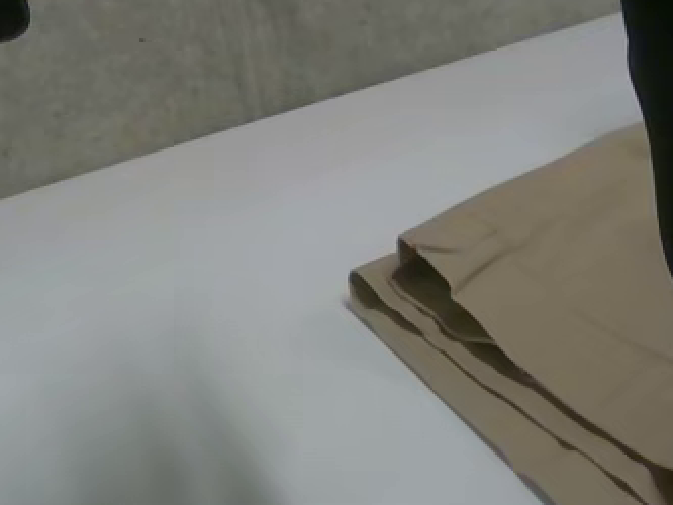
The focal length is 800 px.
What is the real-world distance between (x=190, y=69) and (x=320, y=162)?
14.7 cm

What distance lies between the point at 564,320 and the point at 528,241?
0.06 m

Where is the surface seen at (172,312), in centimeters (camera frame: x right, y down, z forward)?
(-8.8, 3.2, 42.4)

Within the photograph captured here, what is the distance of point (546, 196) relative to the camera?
0.42m

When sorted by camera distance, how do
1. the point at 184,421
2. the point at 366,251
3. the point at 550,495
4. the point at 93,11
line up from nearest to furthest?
the point at 550,495, the point at 184,421, the point at 366,251, the point at 93,11

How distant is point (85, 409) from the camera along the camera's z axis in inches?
14.28

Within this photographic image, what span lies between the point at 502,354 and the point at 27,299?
10.62 inches

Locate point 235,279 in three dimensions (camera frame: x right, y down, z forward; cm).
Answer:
(-5.7, 1.5, 44.3)

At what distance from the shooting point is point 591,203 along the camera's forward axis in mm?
411

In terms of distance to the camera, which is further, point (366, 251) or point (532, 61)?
point (532, 61)

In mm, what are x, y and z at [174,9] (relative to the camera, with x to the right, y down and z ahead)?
(-126, -190, 605)

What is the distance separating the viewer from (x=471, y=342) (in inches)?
13.88

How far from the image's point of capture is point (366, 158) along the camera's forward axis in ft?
1.84

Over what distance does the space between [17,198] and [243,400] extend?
1.039 feet

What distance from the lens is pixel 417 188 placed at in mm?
508

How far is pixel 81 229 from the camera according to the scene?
520mm

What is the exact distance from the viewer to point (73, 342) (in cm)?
40.7

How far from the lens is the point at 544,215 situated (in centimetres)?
40.6

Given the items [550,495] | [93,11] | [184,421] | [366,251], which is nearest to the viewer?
[550,495]

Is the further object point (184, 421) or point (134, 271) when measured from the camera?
point (134, 271)

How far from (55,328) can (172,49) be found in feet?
0.92

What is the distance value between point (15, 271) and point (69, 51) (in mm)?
194

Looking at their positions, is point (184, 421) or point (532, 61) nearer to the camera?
point (184, 421)
